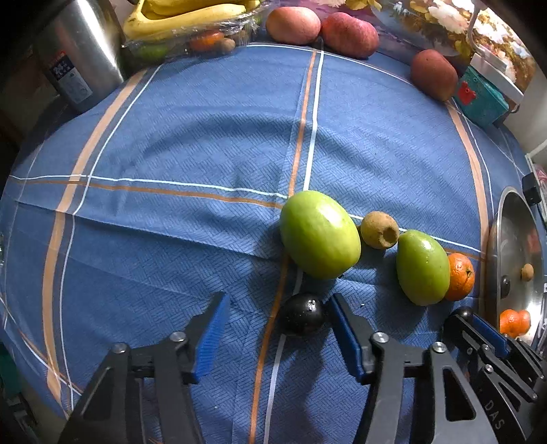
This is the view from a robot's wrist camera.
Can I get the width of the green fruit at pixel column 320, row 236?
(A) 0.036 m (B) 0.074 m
(A) 0.036 m

